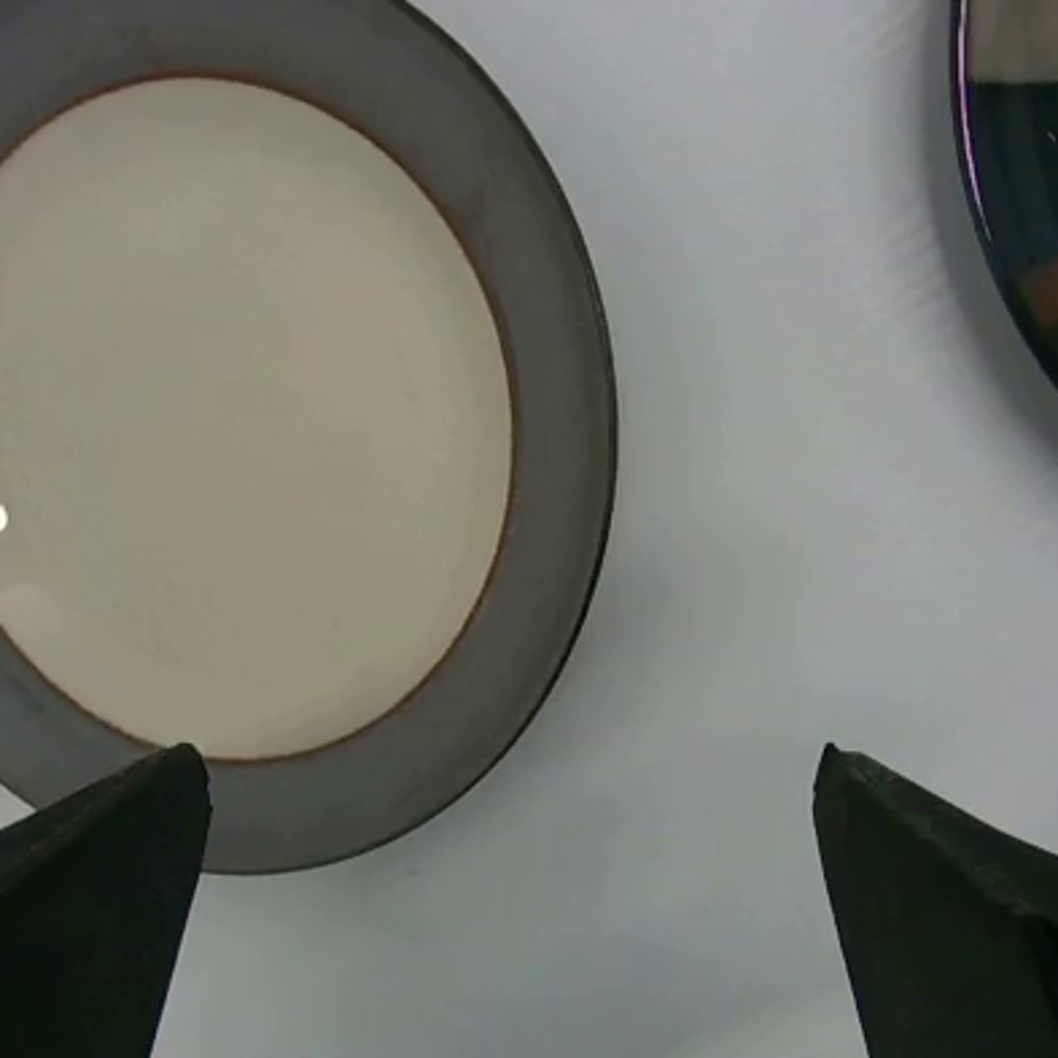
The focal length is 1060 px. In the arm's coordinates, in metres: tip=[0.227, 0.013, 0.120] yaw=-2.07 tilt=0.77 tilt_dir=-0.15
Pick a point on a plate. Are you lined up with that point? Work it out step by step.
Plate: at (1, 63)
Going straight down, the gripper lands at: (670, 645)
Offset right in the image ≈ -0.157 m
Offset up in the image ≈ 0.139 m
Image right, in the arm's axes = (cos(yaw), sin(yaw)) = (cos(-2.07), sin(-2.07)) = (-0.479, -0.878)
Image up, in the arm's axes = (-sin(yaw), cos(yaw)) = (0.878, -0.479)
Move = offset right · image right + offset up · image up = -0.157 · (-0.479, -0.878) + 0.139 · (0.878, -0.479) = (0.197, 0.071) m
Goal = tip + move = (0.227, 0.013) + (0.197, 0.071) = (0.424, 0.084) m
Distance to move = √(0.197² + 0.071²) = 0.209 m
Lined up (within 0.02 m)? 0.209 ≥ 0.02, so no
